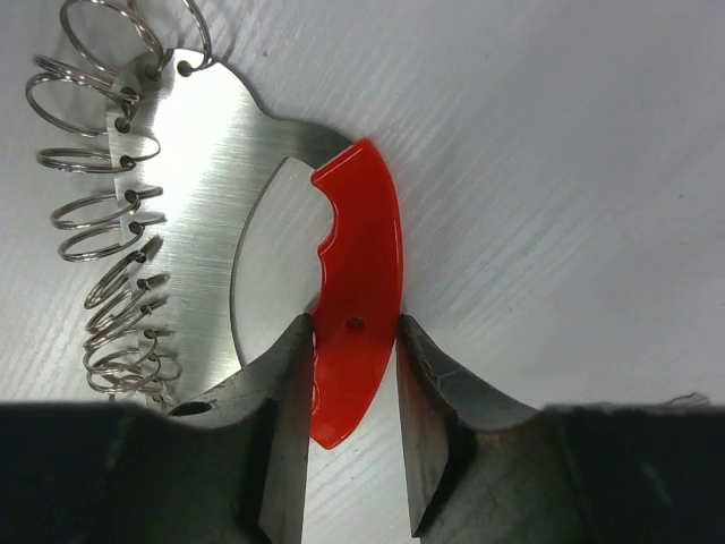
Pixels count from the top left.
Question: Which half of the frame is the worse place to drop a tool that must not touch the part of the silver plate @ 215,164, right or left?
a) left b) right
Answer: a

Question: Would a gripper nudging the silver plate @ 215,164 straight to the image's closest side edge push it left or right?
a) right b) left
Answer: b

